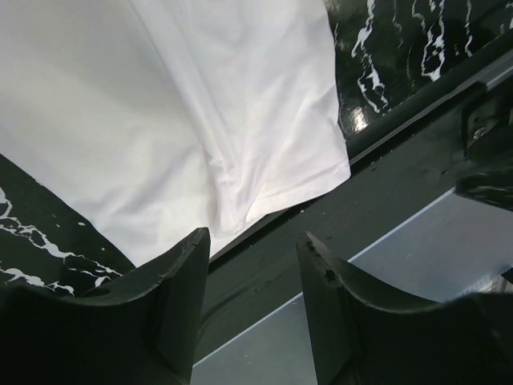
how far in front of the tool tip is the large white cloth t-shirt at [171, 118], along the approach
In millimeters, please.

94 mm

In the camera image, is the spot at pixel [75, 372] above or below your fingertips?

below

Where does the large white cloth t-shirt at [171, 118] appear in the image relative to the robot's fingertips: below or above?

above

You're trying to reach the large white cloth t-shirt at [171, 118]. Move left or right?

left

